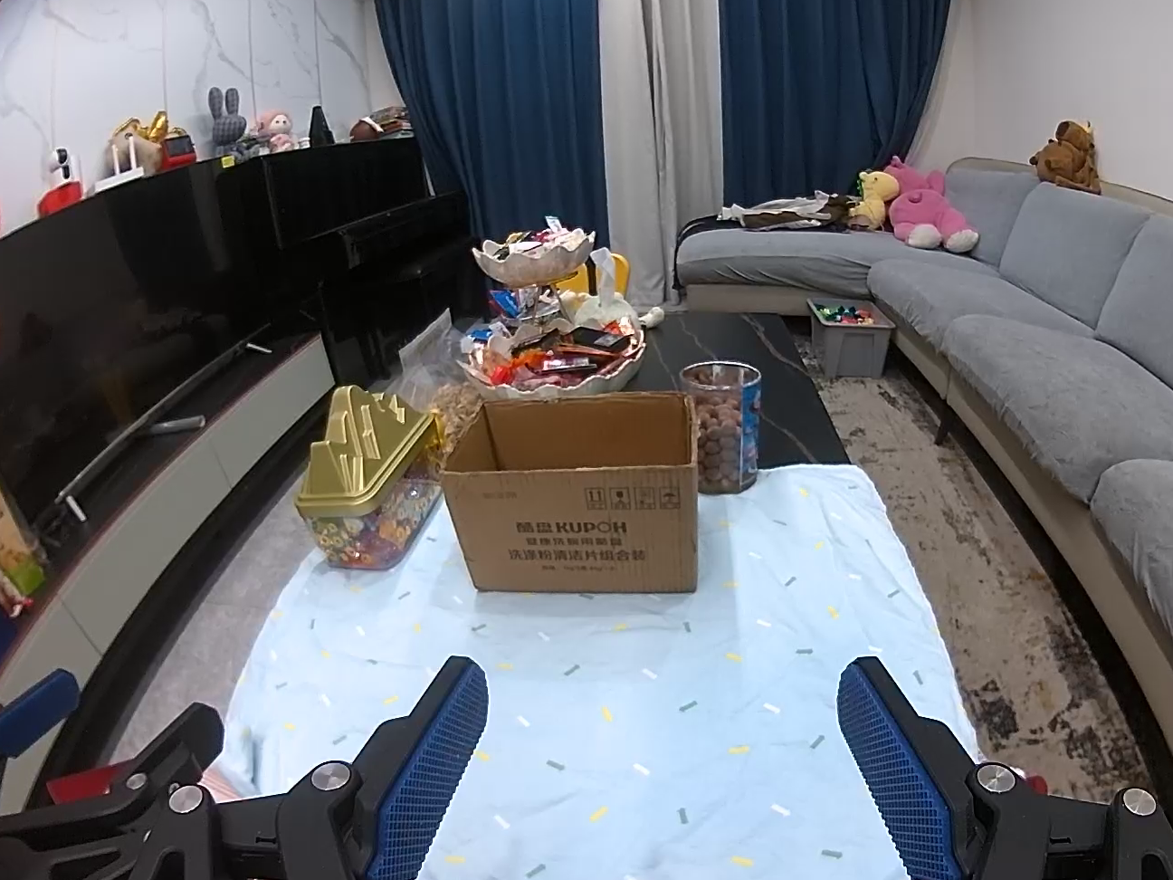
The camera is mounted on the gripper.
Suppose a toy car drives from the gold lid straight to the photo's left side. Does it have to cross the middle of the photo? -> no
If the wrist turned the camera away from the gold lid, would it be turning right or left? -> right
